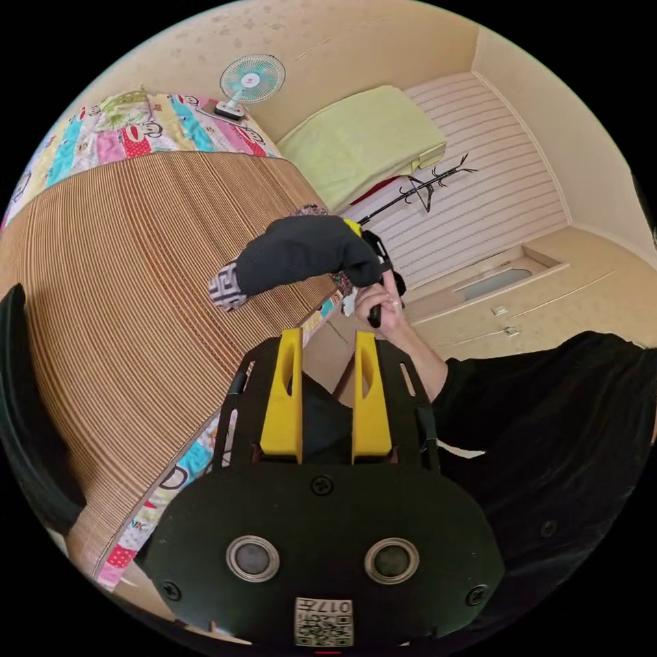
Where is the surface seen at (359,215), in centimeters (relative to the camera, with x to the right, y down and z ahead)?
(31.6, -135.7, 196.5)

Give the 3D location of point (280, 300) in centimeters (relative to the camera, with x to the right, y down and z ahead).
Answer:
(-15.5, -10.2, 56.9)

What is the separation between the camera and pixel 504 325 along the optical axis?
0.882 meters

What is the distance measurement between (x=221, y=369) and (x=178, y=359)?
0.322 ft

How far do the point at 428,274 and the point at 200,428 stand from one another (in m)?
2.527

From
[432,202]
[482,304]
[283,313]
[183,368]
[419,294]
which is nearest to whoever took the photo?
[183,368]

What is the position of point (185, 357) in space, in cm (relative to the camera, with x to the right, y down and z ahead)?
(-30.2, 4.7, 32.8)

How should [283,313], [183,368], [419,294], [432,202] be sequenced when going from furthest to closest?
[419,294]
[432,202]
[283,313]
[183,368]

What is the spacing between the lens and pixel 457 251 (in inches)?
72.69

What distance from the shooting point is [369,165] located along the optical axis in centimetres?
134.1

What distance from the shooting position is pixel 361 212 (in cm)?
193.7

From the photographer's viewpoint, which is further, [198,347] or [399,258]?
[399,258]

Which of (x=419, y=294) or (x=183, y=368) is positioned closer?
(x=183, y=368)

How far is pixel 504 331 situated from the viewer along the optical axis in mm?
843

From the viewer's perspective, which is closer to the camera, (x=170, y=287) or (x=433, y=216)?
(x=170, y=287)

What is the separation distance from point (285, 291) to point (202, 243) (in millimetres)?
290

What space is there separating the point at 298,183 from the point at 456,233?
1818 millimetres

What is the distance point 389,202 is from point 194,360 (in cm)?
214.3

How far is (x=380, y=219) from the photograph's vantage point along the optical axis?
1.937 metres

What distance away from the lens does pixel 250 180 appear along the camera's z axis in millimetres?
610

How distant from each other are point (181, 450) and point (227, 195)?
0.758 m

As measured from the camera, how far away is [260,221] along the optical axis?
1.963ft

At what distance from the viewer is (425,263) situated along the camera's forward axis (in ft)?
6.850
